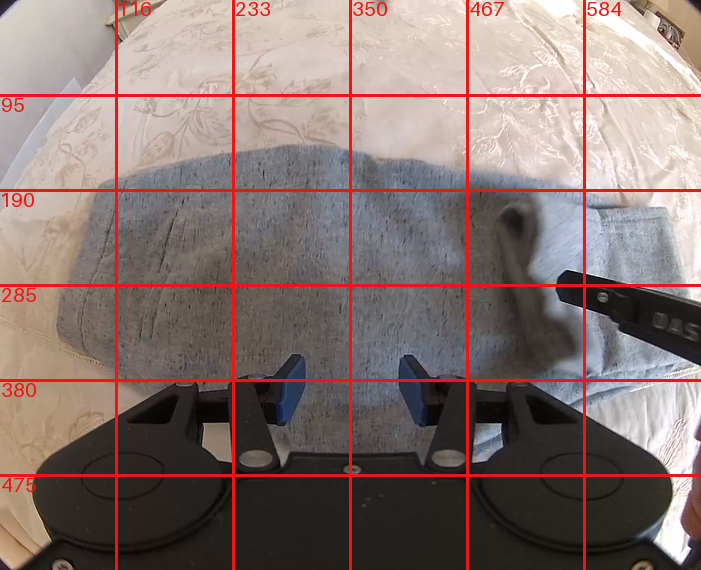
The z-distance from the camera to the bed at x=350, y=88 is 12.2 in.
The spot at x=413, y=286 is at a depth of 8.7 in.
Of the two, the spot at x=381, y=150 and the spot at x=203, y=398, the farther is the spot at x=381, y=150.
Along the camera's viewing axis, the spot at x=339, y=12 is 15.8 in out.
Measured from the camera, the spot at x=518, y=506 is 1.7 in away.
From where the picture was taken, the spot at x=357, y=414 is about 7.6 in away.
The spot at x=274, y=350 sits 8.1 in from the camera.
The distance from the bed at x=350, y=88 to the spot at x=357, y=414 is 12.6 in.
